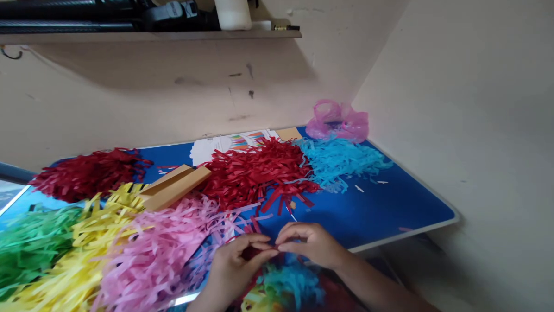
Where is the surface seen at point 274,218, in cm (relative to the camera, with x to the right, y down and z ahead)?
(-0.7, 21.9, 38.5)

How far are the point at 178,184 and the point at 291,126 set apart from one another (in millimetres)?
529

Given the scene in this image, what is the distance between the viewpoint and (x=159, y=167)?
50.8 centimetres

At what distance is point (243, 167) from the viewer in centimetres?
45.6

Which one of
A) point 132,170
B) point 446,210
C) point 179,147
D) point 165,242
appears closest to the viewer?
point 165,242

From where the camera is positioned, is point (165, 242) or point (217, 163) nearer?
point (165, 242)

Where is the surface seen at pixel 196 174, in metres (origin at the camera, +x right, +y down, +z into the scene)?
(-0.220, 0.067, 0.393)

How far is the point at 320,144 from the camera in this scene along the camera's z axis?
0.578m

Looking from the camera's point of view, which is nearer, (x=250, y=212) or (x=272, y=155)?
(x=250, y=212)

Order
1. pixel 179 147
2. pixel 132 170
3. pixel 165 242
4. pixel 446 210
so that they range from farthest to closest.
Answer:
pixel 179 147 → pixel 132 170 → pixel 446 210 → pixel 165 242

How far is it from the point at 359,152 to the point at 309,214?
30.5cm

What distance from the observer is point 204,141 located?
0.602m

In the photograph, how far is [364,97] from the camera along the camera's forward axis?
1.879 ft

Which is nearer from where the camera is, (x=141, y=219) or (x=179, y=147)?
(x=141, y=219)

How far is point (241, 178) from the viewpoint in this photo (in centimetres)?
44.7

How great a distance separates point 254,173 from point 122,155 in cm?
48.6

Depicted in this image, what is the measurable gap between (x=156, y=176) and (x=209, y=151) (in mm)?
198

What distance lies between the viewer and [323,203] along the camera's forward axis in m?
0.417

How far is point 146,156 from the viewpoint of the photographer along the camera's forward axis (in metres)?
0.544

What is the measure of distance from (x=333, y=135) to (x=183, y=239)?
584mm

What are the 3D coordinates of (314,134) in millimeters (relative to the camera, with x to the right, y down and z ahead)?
(161, -123, 627)

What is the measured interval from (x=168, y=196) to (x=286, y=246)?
12.06 inches

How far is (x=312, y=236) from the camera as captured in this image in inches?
9.96
